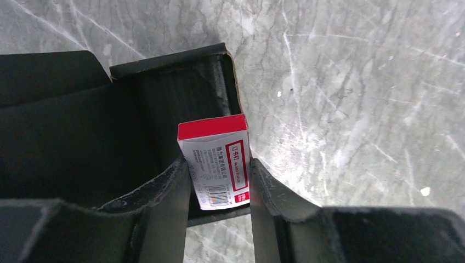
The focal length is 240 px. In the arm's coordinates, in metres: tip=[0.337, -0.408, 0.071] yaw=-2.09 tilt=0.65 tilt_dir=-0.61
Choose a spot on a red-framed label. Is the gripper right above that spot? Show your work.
Red-framed label: at (236, 164)
Going straight down, the gripper lands at: (222, 160)
Error right in the image ≈ 0.007 m
Error up in the image ≈ 0.003 m
Image right, in the arm's axes = (cos(yaw), sin(yaw)) = (cos(-2.09), sin(-2.09)) = (-0.496, -0.868)
Image up, in the arm's axes = (-sin(yaw), cos(yaw)) = (0.868, -0.496)
Move = error right × image right + error up × image up = 0.007 × (-0.496, -0.868) + 0.003 × (0.868, -0.496) = (-0.001, -0.008) m
New position = tip + move = (0.337, -0.408) + (-0.001, -0.008) = (0.336, -0.416) m
Length of the move = √((-0.001)² + (-0.008)²) = 0.008 m
Lined up (within 0.02 m)? 0.008 < 0.02, so yes
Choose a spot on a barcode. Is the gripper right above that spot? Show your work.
Barcode: at (217, 194)
Going straight down, the gripper lands at: (222, 160)
Error right in the image ≈ -0.003 m
Error up in the image ≈ -0.021 m
Image right, in the arm's axes = (cos(yaw), sin(yaw)) = (cos(-2.09), sin(-2.09)) = (-0.496, -0.868)
Image up, in the arm's axes = (-sin(yaw), cos(yaw)) = (0.868, -0.496)
Move = error right × image right + error up × image up = -0.003 × (-0.496, -0.868) + (-0.021) × (0.868, -0.496) = (-0.017, 0.013) m
New position = tip + move = (0.337, -0.408) + (-0.017, 0.013) = (0.320, -0.395) m
Length of the move = √((-0.017)² + 0.013²) = 0.021 m
Lined up (within 0.02 m)? 0.021 ≥ 0.02, so no
